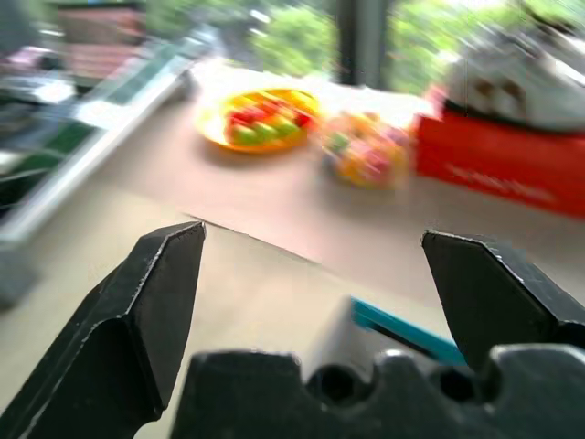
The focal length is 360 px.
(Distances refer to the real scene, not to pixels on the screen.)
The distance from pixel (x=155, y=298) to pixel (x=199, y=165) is 47.1 centimetres.
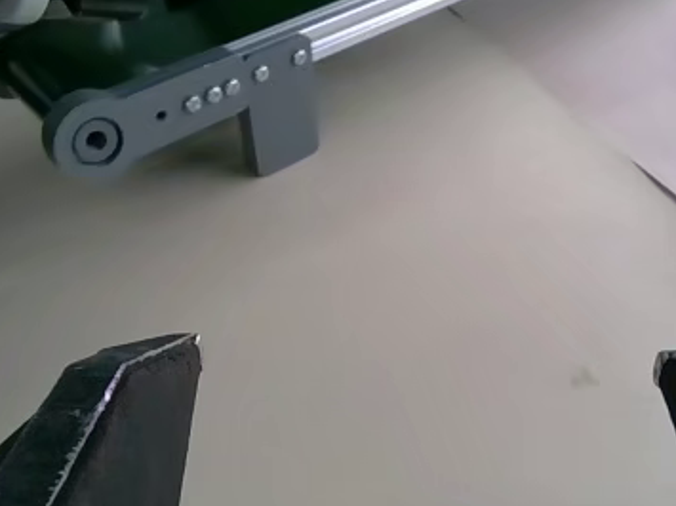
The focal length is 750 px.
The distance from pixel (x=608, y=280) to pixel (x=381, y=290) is 10.1 centimetres.
